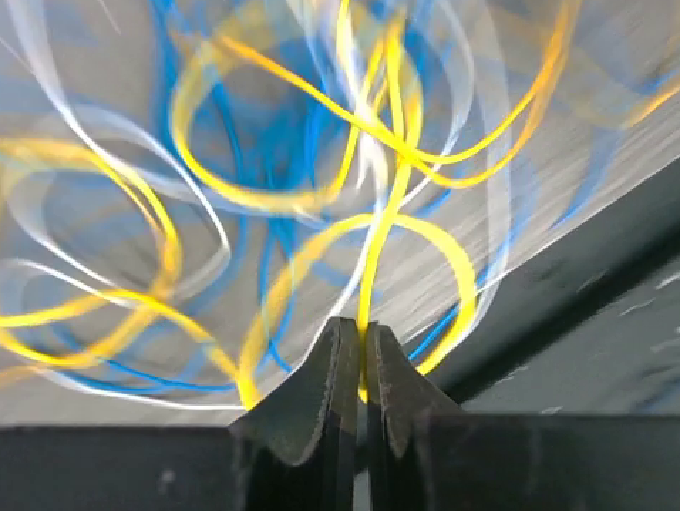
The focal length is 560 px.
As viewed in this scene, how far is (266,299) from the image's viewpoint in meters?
0.238

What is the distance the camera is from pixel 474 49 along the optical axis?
0.229m

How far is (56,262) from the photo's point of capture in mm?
224

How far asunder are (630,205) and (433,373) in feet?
0.404

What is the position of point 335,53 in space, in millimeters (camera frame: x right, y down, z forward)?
(-2, -80, 222)

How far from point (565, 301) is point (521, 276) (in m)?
0.029

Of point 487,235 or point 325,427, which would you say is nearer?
point 325,427

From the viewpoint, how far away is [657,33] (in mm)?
240

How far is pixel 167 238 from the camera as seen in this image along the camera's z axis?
0.228 metres

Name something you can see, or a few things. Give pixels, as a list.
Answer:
- yellow cable (369, 295)

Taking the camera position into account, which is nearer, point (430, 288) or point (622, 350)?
point (430, 288)

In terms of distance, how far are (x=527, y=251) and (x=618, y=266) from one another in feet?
0.181

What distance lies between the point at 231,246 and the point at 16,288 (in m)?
0.084

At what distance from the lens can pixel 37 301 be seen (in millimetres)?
226

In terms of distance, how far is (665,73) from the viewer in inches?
9.59

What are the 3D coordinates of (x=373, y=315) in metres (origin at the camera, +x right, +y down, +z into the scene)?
(0.015, 0.026, 0.246)

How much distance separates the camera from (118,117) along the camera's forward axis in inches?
8.53

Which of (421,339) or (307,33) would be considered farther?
(421,339)
